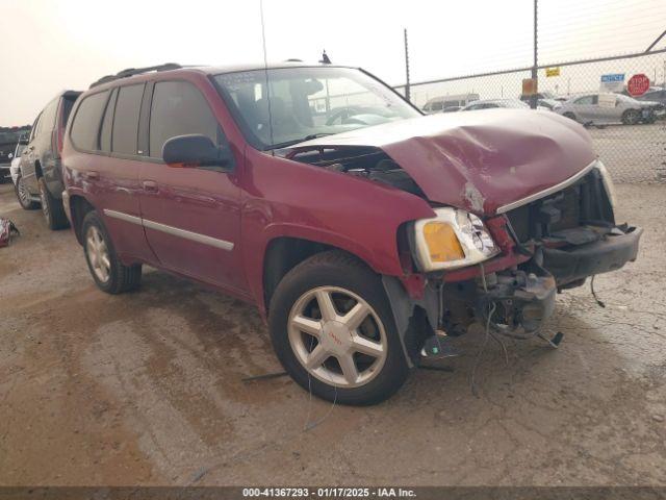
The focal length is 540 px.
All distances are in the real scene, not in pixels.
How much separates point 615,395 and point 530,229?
91 cm

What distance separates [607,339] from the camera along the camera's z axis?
327 cm

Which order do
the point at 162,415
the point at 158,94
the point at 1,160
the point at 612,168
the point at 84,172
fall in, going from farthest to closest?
1. the point at 1,160
2. the point at 612,168
3. the point at 84,172
4. the point at 158,94
5. the point at 162,415

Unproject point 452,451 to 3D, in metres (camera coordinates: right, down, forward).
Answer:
(0.52, 0.88, 2.38)

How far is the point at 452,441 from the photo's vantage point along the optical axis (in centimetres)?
246

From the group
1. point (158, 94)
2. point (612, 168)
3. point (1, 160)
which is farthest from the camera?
point (1, 160)

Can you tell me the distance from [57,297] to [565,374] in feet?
14.5

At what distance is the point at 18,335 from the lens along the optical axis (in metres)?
4.20

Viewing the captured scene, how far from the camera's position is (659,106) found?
15.3 meters

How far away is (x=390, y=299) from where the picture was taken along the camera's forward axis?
249cm

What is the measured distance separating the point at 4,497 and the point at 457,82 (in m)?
10.3

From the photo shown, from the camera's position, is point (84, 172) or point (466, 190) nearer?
point (466, 190)

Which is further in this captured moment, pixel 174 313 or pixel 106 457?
pixel 174 313

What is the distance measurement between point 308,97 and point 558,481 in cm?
276

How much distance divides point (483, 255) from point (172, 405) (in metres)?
1.83

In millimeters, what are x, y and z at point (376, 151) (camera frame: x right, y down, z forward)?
(212, -482, 2672)

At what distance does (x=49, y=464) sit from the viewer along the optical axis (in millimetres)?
2551

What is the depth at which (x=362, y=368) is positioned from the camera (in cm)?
282

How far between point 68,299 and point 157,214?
1.86 m

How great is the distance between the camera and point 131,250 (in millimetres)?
4402

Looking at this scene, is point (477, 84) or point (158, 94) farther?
point (477, 84)

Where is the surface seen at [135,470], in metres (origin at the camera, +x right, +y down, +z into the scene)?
(-0.89, 0.99, 2.45)

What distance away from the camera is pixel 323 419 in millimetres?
2713
